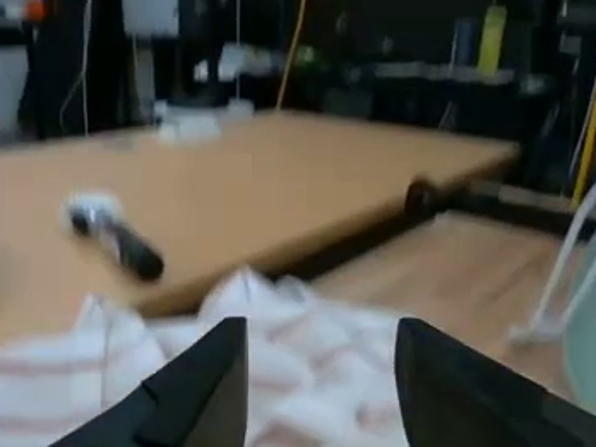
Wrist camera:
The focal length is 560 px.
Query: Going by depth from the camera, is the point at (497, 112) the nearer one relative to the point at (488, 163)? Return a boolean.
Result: False
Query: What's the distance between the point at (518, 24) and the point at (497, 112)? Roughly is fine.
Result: 38 cm.
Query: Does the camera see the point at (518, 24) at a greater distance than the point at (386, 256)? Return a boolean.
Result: True
